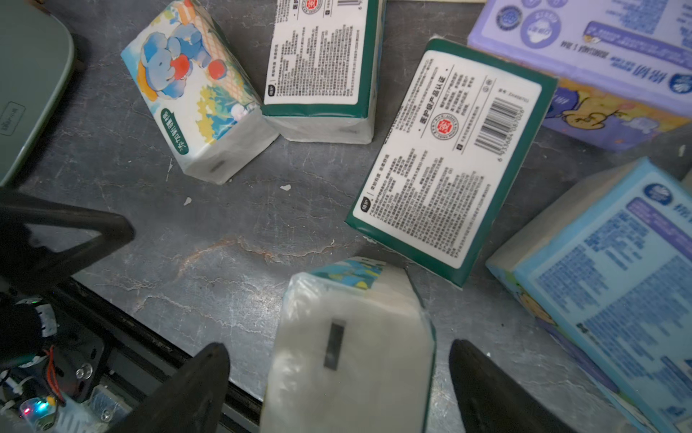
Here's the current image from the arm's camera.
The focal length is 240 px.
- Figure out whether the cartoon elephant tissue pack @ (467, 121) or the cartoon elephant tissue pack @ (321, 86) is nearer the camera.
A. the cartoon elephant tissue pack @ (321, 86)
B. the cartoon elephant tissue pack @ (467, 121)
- B.
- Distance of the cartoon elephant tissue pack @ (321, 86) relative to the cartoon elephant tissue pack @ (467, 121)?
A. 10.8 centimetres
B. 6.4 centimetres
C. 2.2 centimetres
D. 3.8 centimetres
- A.
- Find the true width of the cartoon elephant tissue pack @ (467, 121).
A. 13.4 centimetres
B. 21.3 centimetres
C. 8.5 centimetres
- C.
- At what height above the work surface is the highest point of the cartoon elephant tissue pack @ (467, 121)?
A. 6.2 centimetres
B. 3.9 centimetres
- A.
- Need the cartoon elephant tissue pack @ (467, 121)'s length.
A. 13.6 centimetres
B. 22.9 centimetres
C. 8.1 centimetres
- A.
